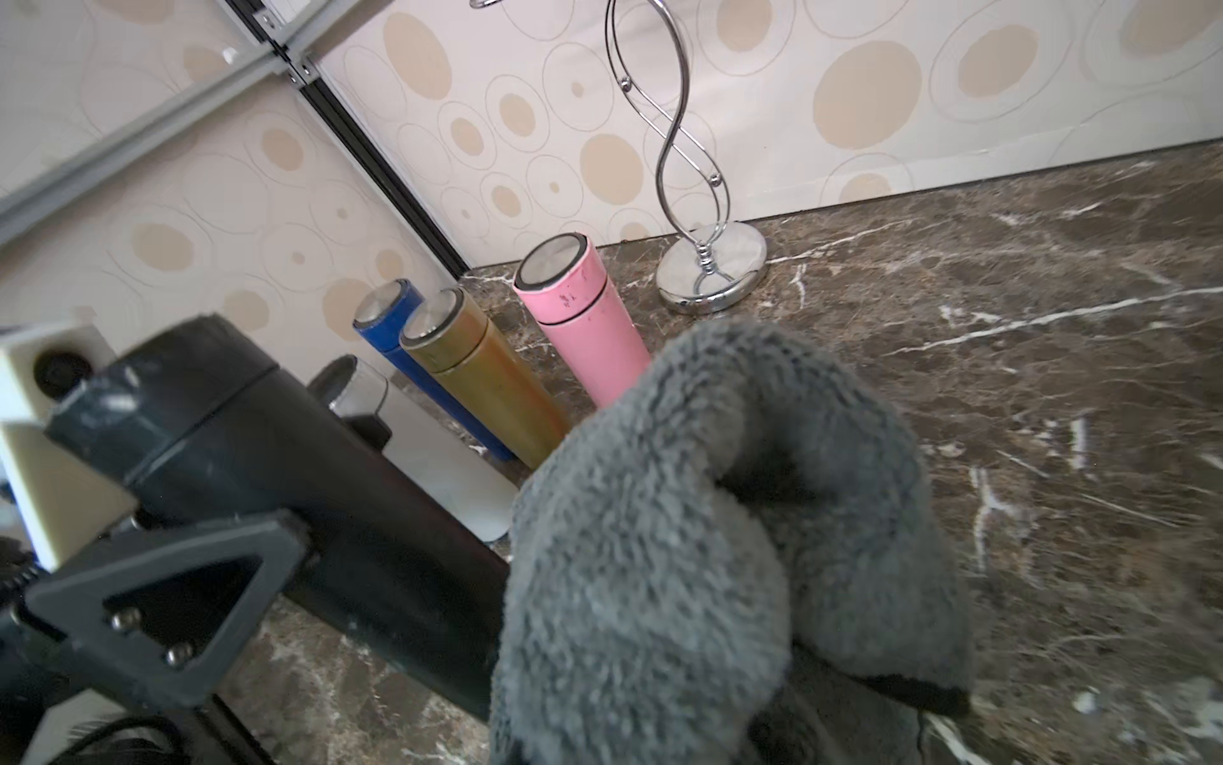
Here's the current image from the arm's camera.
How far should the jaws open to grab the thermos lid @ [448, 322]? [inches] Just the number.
2.3
